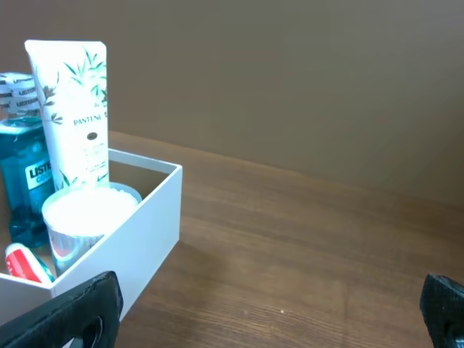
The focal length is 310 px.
the white tube major axis length	131 millimetres.
Distance (the bottle at (18, 148), the white tube at (68, 62))	89 millimetres.
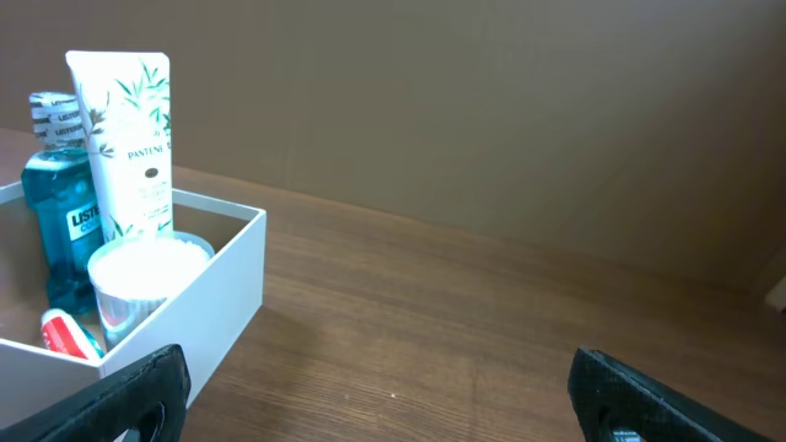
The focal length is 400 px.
Distance (the bottle at (55, 176), the white tube at (120, 79))	81 millimetres.
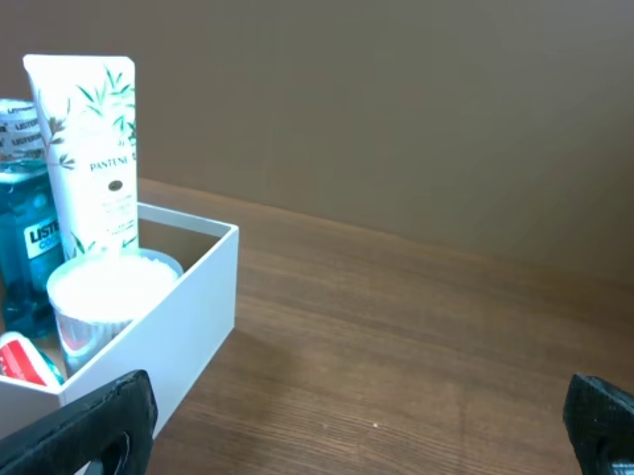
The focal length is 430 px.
Distance (the white tube at (82, 85), the bottle at (12, 189))	81 millimetres.
